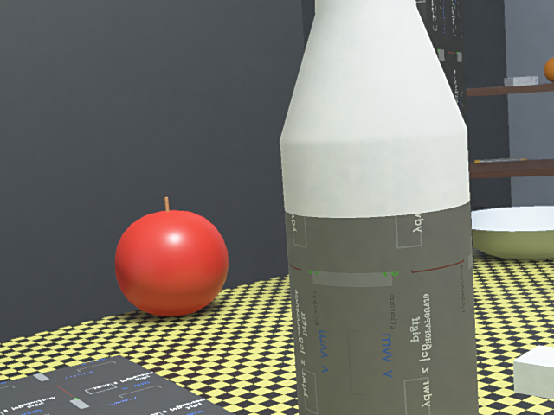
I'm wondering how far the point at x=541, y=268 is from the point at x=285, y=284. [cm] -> 20.5
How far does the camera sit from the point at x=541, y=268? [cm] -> 70.8
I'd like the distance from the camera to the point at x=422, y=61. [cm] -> 26.8
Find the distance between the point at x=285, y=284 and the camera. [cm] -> 71.3
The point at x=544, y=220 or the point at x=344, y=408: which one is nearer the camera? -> point at x=344, y=408
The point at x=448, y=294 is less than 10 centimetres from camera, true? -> no
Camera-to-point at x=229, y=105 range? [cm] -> 110.0
